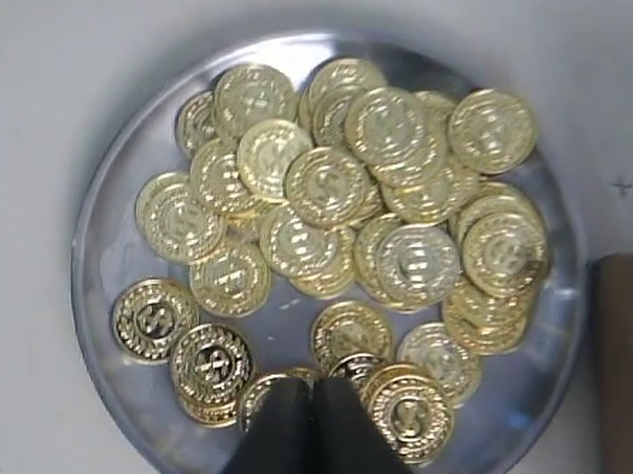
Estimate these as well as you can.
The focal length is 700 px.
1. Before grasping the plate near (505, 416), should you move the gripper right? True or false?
True.
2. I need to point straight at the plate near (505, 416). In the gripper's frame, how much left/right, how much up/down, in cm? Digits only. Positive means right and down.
(8.0, 8.7)
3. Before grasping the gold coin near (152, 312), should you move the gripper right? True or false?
False.
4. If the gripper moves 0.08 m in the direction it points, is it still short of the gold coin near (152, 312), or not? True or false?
True.
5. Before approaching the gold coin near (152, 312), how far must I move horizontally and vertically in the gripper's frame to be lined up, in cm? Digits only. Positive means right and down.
(-5.9, 5.4)
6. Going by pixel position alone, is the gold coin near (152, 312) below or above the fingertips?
Above.
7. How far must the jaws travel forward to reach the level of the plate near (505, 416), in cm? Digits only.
13.0
